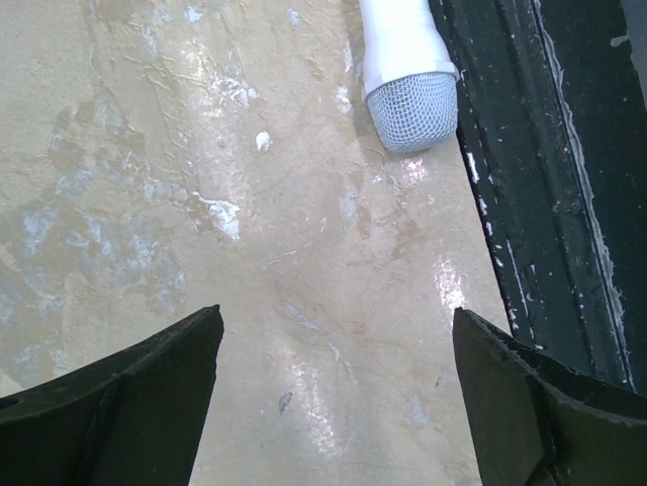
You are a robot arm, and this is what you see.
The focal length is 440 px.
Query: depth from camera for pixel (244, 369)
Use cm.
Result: Around 25.4 centimeters
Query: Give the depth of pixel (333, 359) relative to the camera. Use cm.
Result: Around 25.4 centimeters
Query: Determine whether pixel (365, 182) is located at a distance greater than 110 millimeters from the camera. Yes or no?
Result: Yes
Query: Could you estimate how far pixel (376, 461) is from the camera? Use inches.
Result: Around 10.1 inches
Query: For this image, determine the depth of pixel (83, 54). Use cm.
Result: Around 24.4 centimeters
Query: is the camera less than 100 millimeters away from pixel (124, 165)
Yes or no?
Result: No
